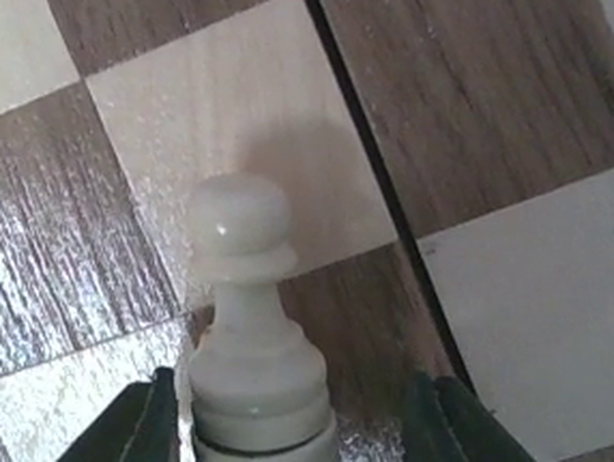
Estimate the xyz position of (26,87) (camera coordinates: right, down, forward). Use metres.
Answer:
(-0.033, -0.017, 0.097)

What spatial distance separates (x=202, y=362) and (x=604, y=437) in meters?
0.047

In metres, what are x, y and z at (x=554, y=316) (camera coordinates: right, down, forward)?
(0.028, 0.009, 0.098)

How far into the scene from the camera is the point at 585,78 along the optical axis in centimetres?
9.0

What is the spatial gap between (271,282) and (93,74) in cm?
3.2

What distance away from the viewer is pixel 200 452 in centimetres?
9.3

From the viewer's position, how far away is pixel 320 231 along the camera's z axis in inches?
3.86

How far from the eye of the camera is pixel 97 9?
0.093m

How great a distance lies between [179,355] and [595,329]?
4.9cm

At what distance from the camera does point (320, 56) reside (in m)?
0.092

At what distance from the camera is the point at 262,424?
8.9 centimetres

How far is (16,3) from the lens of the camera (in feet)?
0.309

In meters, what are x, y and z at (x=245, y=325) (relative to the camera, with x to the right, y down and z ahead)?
(-0.007, 0.010, 0.092)

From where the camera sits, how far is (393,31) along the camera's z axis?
0.091m

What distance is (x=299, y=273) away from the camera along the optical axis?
10.0 centimetres

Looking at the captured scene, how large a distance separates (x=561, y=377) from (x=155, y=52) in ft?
0.195
